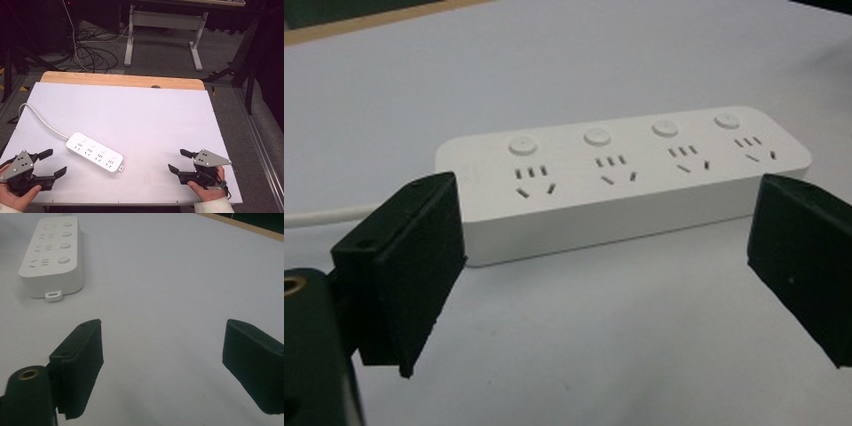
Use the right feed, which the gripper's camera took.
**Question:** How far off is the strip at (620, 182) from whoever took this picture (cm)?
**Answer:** 19.1 cm

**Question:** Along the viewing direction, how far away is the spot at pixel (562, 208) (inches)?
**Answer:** 7.0 in

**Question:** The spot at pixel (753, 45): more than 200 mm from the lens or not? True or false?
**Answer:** True

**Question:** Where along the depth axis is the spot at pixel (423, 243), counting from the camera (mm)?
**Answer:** 83 mm

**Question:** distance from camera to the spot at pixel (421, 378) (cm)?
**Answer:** 15.2 cm

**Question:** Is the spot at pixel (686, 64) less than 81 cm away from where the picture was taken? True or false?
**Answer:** True

